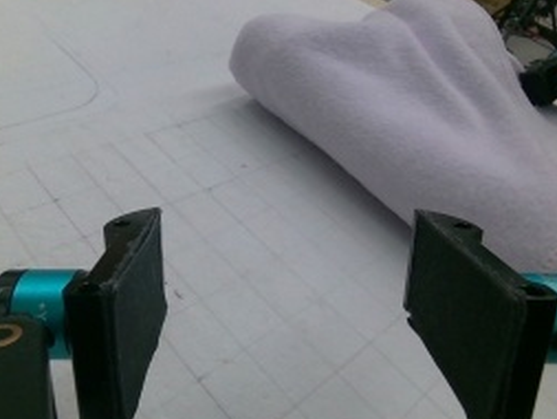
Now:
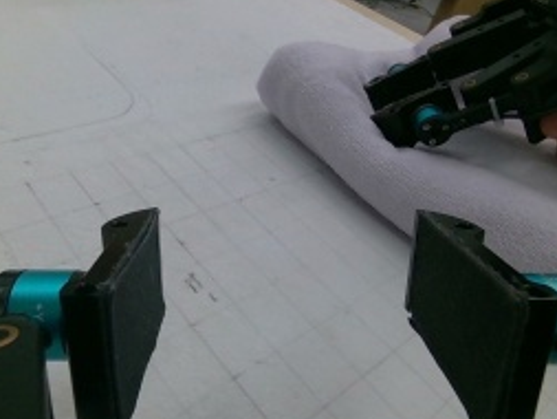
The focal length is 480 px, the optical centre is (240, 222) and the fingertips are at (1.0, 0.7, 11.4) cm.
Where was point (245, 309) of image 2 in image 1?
[212, 305]
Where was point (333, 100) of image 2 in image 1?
[309, 71]
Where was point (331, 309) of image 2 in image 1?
[304, 301]
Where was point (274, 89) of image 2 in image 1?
[246, 66]
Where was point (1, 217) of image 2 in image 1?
out of view
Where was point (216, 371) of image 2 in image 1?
[180, 373]
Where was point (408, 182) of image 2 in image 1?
[392, 160]
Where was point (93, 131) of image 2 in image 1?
[54, 122]
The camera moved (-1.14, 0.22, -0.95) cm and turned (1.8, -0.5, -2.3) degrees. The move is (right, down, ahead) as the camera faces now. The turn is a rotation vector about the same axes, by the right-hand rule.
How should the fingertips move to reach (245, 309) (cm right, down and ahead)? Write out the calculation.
In image 1: (212, 305)
Lens distortion: small
With the camera's turn undone = (212, 305) rotated by (-1.8, 0.5, 2.3) degrees = (212, 319)
Shift in x = 212 − 245 = -33 px
Pixels from centre = 212 − 240 = -28 px
Depth = (focal length × move right − pixels from centre × move ahead) / shift = (480 × (-1.14) − (-28) × (-0.95)) / (-33) = (-547.2 − 26.6) / (-33) = -573.8 / (-33) = 17.4 cm
Right of the camera = (x − centre x) × depth / focal length = (245 − 240) × 17.4 / 480 = 0.2 cm
Down from the camera = (y − centre y) × depth / focal length = (309 − 222) × 17.4 / 480 = 3.2 cm
Offset = (right, down, depth) − fingertips = (0.2, 3.2, 17.4) − (1.0, 0.7, 11.4) = (-0.8, 2.5, 6.0) cm
Between the fingers? no
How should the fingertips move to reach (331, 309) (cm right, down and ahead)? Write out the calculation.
In image 1: (304, 301)
Lens distortion: small
With the camera's turn undone = (304, 301) rotated by (-1.8, 0.5, 2.3) degrees = (305, 319)
Shift in x = 305 − 331 = -26 px
Pixels from centre = 305 − 240 = 65 px
Depth = (focal length × move right − pixels from centre × move ahead) / shift = (480 × (-1.14) − 65 × (-0.95)) / (-26) = (-547.2 − (-61.75)) / (-26) = -485.45 / (-26) = 18.7 cm
Right of the camera = (x − centre x) × depth / focal length = (331 − 240) × 18.7 / 480 = 3.5 cm
Down from the camera = (y − centre y) × depth / focal length = (309 − 222) × 18.7 / 480 = 3.4 cm
Offset = (right, down, depth) − fingertips = (3.5, 3.4, 18.7) − (1.0, 0.7, 11.4) = (2.5, 2.7, 7.3) cm
Between the fingers? no
